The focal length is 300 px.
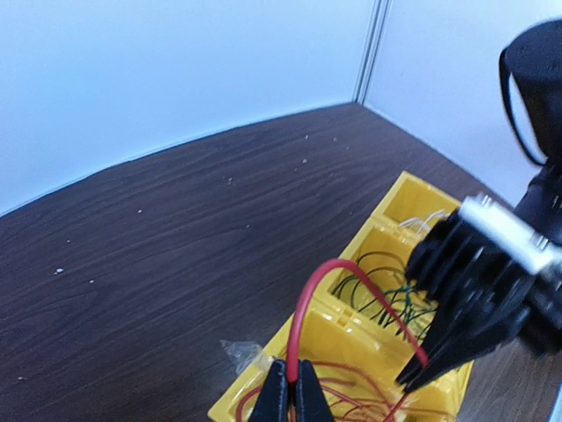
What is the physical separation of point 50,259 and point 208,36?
42.7 cm

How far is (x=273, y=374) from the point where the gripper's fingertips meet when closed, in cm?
1.6

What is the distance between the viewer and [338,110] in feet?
2.247

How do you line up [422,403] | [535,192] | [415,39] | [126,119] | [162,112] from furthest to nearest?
[415,39] > [162,112] > [126,119] > [422,403] > [535,192]

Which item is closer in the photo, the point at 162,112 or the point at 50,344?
the point at 50,344

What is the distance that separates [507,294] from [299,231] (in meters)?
0.322

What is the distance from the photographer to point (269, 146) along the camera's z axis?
52.5 cm

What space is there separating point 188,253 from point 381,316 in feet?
0.769

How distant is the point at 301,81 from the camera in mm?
631

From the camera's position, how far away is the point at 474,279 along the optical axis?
2.74 inches

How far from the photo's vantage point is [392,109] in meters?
0.732

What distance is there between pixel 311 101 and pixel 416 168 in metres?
0.312

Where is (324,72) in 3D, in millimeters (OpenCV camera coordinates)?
(87, -356, 654)

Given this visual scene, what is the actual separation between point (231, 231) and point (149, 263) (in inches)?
4.34

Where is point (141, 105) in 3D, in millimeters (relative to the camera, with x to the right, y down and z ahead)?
(-250, -194, 437)

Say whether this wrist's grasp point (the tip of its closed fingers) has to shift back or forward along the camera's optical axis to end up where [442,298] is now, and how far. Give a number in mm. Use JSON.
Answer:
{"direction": "back", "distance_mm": 19}

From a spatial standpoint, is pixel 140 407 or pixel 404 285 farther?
pixel 404 285

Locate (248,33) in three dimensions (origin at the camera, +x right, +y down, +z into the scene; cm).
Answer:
(-7.5, -34.6, 47.4)

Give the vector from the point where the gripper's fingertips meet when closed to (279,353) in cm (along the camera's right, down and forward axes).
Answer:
(-0.7, 4.2, 10.2)

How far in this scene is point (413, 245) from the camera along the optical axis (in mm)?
281

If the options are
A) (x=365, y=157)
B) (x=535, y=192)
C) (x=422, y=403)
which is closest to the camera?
(x=535, y=192)

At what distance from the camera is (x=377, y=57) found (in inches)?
27.40

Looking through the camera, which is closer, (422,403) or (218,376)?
(422,403)

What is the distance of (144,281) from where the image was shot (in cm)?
30.1

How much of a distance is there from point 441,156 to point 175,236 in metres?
0.571

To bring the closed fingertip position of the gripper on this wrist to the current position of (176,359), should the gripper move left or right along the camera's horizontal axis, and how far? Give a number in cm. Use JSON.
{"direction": "left", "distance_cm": 10.8}

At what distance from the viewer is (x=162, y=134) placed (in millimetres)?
500
